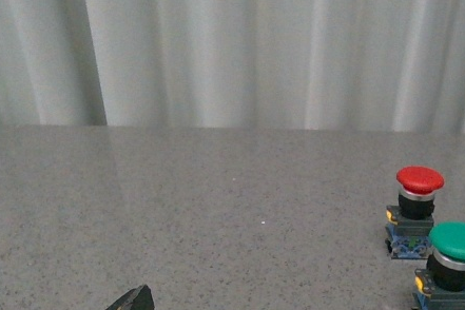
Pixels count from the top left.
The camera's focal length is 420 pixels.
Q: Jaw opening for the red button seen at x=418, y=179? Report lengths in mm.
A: 36 millimetres
